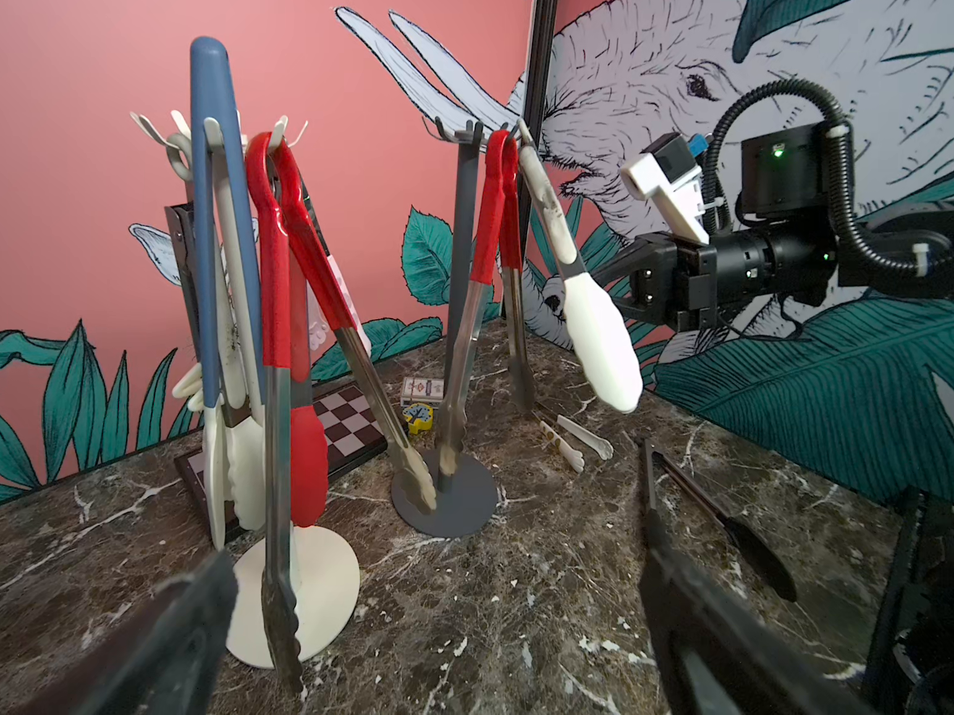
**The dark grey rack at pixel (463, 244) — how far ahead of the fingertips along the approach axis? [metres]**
0.330 metres forward.

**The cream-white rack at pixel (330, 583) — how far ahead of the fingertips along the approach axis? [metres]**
0.216 metres forward.

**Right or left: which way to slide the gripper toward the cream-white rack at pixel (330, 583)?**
left

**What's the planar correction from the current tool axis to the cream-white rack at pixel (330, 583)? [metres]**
It's 0.108 metres left and 0.329 metres down in the gripper's frame.

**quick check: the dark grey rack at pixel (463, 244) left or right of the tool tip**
From what I can see, right.

